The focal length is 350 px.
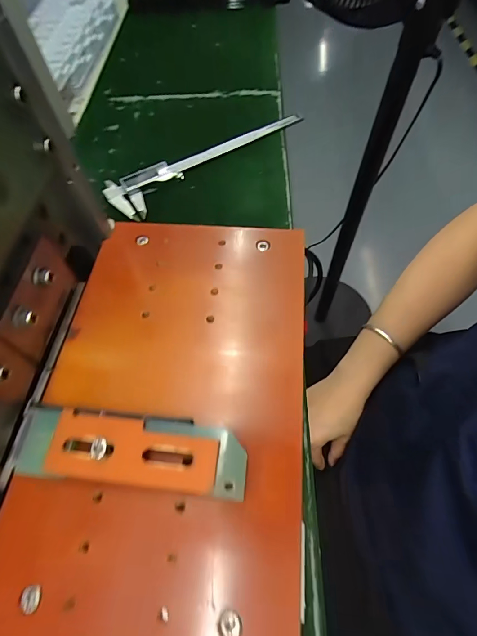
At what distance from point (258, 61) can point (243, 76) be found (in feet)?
0.137

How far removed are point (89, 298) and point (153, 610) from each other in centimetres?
16.3

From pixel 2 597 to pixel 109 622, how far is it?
0.047 meters

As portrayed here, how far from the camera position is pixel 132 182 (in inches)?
16.55

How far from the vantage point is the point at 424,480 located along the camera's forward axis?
243mm

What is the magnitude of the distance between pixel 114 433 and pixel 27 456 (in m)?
0.043

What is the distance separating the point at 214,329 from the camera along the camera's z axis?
0.680 ft

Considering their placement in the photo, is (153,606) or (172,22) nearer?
(153,606)

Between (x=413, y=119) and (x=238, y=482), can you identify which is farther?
(x=413, y=119)

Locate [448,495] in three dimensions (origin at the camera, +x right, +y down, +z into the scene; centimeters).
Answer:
(12.9, 11.0, 21.6)

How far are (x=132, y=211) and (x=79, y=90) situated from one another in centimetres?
28.6

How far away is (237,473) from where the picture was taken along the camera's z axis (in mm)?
162

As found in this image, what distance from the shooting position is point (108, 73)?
0.605 meters

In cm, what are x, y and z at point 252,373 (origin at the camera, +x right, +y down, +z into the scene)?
(0.8, 3.1, 19.4)

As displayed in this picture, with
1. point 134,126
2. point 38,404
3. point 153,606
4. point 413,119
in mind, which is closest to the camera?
point 153,606

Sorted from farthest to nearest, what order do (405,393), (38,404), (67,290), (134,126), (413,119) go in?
(413,119)
(134,126)
(405,393)
(67,290)
(38,404)

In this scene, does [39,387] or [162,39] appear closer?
[39,387]

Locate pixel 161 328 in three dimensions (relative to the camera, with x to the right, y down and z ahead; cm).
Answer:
(-4.6, 0.6, 21.0)

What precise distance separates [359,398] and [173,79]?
70.3cm

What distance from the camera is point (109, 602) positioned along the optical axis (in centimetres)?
14.7

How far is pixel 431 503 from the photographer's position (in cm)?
23.8

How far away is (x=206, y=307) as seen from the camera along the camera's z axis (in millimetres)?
215

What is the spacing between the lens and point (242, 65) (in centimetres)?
70.0
